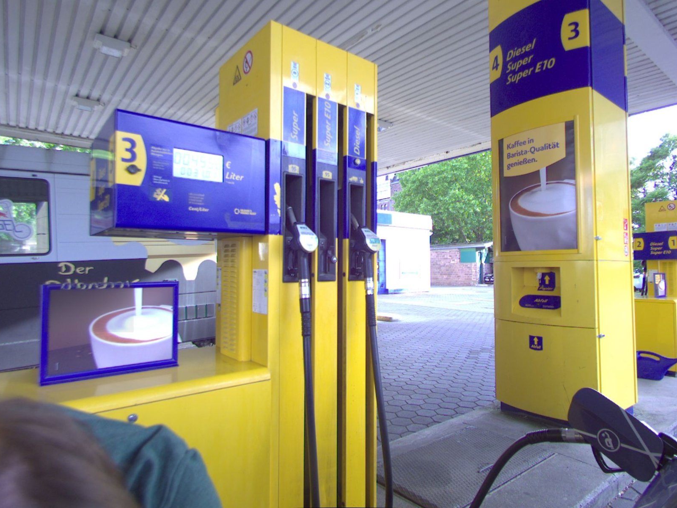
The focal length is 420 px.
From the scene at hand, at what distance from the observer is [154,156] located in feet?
4.59

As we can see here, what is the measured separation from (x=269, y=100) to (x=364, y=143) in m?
0.53

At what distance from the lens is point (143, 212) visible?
4.41 feet

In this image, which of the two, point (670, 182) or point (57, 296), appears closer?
point (57, 296)

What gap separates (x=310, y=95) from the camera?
1.45 m

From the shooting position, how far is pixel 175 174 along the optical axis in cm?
124

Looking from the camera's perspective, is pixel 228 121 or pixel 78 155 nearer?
pixel 228 121

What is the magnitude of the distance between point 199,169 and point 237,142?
6.5 inches

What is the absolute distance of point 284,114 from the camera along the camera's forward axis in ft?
5.61

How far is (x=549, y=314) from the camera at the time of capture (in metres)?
13.8

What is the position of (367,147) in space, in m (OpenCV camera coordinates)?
(0.12, -0.42, 1.74)

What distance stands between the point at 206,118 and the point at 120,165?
1.00 ft

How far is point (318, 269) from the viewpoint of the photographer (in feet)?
67.3

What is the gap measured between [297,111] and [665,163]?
29054 millimetres

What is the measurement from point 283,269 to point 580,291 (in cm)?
1908

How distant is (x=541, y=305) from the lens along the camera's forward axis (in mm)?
17249

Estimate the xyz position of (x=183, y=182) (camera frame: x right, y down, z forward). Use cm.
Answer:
(-46, -20, 125)

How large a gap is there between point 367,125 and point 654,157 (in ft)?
92.8

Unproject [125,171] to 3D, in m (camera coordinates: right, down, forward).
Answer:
(-0.67, -0.25, 1.33)

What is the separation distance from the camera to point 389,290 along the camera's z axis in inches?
923

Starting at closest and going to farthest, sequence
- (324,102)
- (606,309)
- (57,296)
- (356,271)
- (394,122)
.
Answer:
(324,102), (394,122), (57,296), (356,271), (606,309)

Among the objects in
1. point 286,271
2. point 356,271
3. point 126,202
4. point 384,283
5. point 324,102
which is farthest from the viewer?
point 384,283

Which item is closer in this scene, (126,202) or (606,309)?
(126,202)
